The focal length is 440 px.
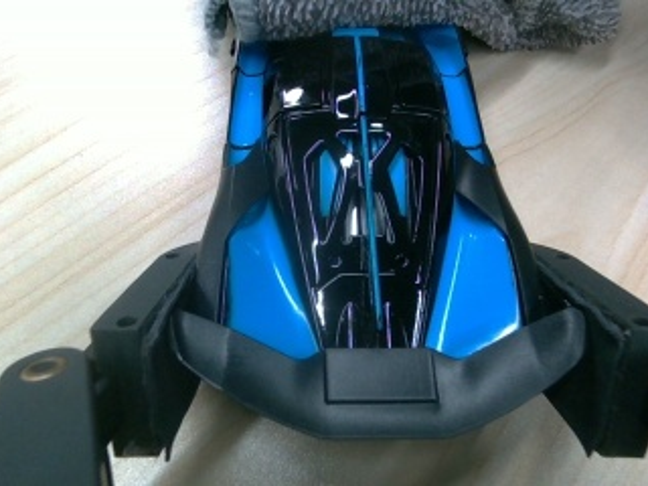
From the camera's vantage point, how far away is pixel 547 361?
0.06 m

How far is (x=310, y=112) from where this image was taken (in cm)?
8.4

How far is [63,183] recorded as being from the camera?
4.96 inches

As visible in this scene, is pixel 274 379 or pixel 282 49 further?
pixel 282 49

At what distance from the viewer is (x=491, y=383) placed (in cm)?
6.1

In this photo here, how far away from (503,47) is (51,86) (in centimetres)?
15.7

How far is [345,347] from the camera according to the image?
0.218ft

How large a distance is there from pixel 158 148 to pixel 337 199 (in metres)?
0.08

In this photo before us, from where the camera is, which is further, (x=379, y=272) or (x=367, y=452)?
(x=367, y=452)

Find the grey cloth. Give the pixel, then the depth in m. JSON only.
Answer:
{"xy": [416, 21], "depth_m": 0.106}

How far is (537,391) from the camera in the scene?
0.06 meters

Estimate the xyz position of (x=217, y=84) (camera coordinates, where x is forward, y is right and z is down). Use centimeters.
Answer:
(14.8, -3.6, -5.4)

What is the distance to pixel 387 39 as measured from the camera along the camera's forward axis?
9.4 cm

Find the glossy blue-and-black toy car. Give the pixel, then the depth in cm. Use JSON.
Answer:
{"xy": [365, 221], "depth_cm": 7.5}

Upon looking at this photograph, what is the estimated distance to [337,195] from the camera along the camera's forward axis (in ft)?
0.25

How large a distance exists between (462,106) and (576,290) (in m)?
0.05

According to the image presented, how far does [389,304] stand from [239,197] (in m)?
0.03

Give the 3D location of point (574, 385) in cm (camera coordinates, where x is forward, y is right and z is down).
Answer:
(7.1, 4.1, 2.3)

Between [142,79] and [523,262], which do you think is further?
[142,79]
